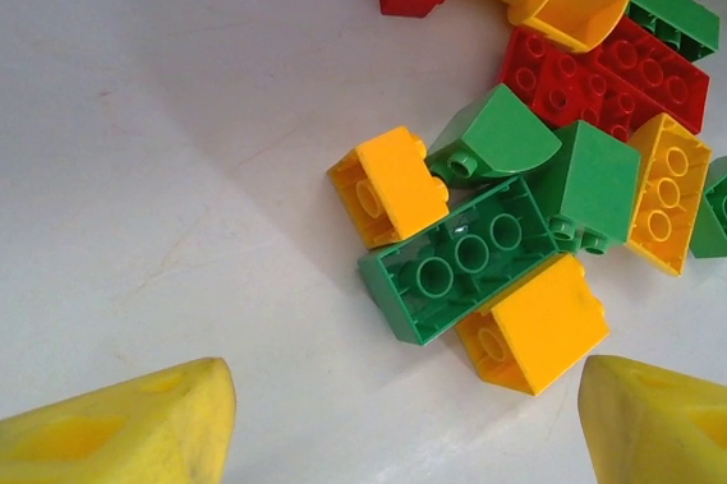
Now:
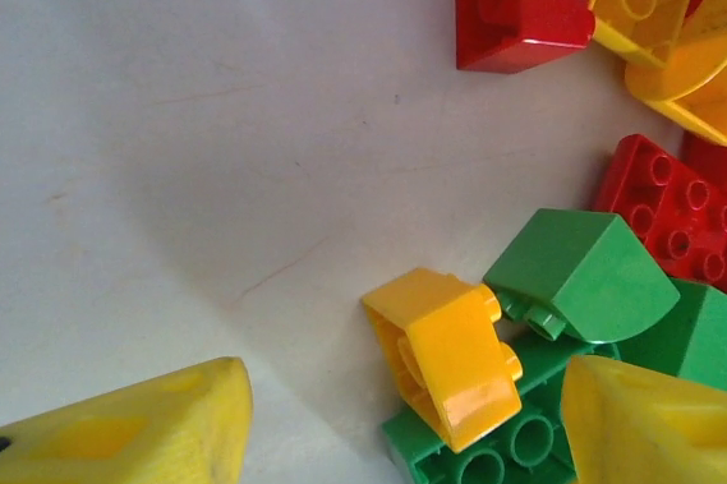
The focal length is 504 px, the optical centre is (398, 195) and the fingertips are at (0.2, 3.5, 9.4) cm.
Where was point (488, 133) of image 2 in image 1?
[410, 58]
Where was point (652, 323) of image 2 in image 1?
[545, 160]
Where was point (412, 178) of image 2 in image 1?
[357, 87]
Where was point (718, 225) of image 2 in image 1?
[588, 89]
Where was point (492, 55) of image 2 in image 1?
out of view
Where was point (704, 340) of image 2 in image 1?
[583, 160]
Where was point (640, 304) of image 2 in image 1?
[532, 143]
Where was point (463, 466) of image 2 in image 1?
[419, 267]
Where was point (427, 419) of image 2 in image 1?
[386, 241]
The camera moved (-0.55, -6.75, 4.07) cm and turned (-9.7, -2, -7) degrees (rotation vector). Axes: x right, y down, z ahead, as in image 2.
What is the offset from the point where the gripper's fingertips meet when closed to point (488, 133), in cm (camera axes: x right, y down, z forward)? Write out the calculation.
In image 1: (410, 58)
Lens distortion: small
With the camera's turn undone = (410, 58) rotated by (9.7, 2, 7) degrees = (452, -35)
Parallax in y = -35 - 133 = -168 px
Pixels from centre = -35 - 195 = -230 px
Depth = (focal length * move down - pixels from centre * move ahead) / parallax = (504 * (-6.75) - (-230) * 4.07) / (-168) = (-3402 - (-936.1)) / (-168) = -2465.9 / (-168) = 14.7 cm
Right of the camera = (x - centre x) * depth / focal length = (488 - 398) * 14.7 / 504 = 2.6 cm
Down from the camera = (y - centre y) * depth / focal length = (133 - 195) * 14.7 / 504 = -1.8 cm
From the fingertips = (right, down, depth) - fingertips = (2.6, -1.8, 14.7) - (0.2, 3.5, 9.4) = (2.4, -5.3, 5.3) cm
Between the fingers? no
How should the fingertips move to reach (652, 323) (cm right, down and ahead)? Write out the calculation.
In image 1: (545, 160)
Lens distortion: small
With the camera's turn undone = (545, 160) rotated by (9.7, 2, 7) degrees = (577, 92)
Parallax in y = 92 - 323 = -231 px
Pixels from centre = 92 - 195 = -103 px
Depth = (focal length * move down - pixels from centre * move ahead) / parallax = (504 * (-6.75) - (-103) * 4.07) / (-231) = (-3402 - (-419.21)) / (-231) = -2982.79 / (-231) = 12.9 cm
Right of the camera = (x - centre x) * depth / focal length = (652 - 398) * 12.9 / 504 = 6.5 cm
Down from the camera = (y - centre y) * depth / focal length = (323 - 195) * 12.9 / 504 = 3.3 cm
From the fingertips = (right, down, depth) - fingertips = (6.5, 3.3, 12.9) - (0.2, 3.5, 9.4) = (6.3, -0.2, 3.5) cm
Between the fingers? no
